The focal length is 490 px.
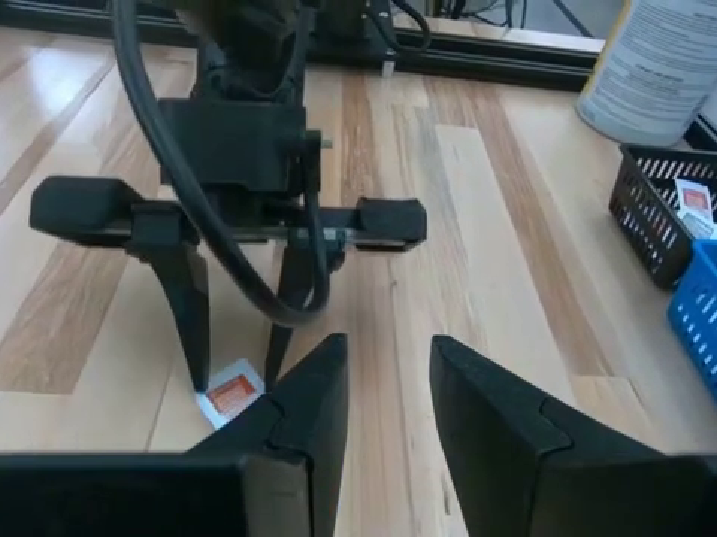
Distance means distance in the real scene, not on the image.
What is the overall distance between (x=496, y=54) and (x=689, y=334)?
1.282ft

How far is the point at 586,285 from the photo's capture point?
336 millimetres

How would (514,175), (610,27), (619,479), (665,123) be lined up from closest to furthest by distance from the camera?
(619,479)
(514,175)
(665,123)
(610,27)

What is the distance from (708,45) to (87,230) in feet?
1.607

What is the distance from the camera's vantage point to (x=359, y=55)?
50.5 centimetres

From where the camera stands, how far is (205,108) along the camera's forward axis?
18.1 cm

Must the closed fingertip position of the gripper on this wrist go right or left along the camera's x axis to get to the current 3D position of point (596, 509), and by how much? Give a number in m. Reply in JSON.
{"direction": "right", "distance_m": 0.016}

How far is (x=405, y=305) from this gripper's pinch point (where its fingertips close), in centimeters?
19.2

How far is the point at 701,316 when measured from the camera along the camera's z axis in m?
0.287

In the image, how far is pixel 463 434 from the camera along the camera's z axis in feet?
0.276

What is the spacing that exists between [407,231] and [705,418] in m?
0.203

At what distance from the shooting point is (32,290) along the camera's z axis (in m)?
0.269

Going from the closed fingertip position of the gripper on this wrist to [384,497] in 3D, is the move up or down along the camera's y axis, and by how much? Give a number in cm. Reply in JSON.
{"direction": "down", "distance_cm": 8.6}

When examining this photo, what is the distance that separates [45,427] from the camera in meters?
0.218

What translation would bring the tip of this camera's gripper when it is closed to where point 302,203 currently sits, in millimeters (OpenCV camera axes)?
(-35, -51, 128)

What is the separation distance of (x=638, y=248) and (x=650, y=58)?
19.6 centimetres

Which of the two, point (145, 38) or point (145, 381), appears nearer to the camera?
point (145, 381)

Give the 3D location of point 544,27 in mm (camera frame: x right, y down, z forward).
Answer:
(1257, -1634, 3303)

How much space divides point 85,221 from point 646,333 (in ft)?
1.073

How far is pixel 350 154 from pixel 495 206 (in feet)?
0.413

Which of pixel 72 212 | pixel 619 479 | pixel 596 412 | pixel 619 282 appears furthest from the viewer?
pixel 619 282

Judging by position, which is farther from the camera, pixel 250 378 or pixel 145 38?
pixel 145 38

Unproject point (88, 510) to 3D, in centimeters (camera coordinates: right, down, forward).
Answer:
(-2.0, 1.8, 3.5)

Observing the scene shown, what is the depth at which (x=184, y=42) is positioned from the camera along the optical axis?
1.643 feet

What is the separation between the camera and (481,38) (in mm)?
575

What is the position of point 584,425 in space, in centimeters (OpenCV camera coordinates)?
(3.1, 2.1, 6.6)

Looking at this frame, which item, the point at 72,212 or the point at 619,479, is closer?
the point at 619,479
